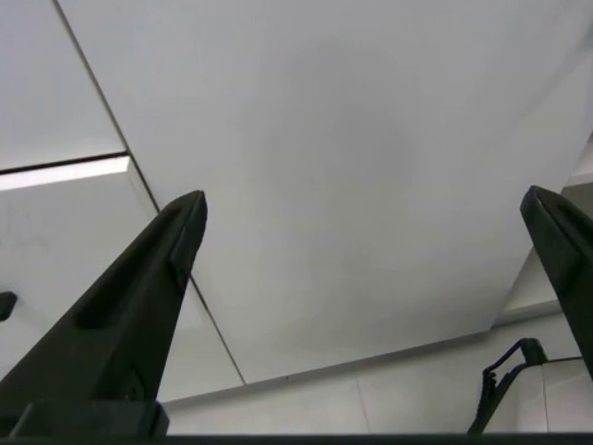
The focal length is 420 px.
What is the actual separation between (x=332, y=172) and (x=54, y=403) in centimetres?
27.9

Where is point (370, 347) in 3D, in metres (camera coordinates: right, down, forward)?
(0.106, 0.177, 0.577)

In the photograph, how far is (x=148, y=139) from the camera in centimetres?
28.6

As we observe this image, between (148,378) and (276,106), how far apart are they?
21.8cm

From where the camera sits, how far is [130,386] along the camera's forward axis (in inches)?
3.29

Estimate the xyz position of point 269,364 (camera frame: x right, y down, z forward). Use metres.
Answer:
(-0.034, 0.190, 0.557)

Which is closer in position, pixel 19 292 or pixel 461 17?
pixel 461 17

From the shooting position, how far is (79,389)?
7.0cm

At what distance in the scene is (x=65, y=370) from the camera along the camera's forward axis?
0.07 metres

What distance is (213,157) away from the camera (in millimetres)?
303

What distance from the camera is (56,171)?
29.2 centimetres

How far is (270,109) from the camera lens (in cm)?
28.1

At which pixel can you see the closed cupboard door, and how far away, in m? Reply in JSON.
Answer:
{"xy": [339, 172], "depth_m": 0.331}

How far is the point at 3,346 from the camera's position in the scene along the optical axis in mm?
416

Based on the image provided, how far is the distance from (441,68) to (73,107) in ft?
0.77

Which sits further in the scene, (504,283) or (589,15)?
(504,283)

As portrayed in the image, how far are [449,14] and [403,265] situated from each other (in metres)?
0.26
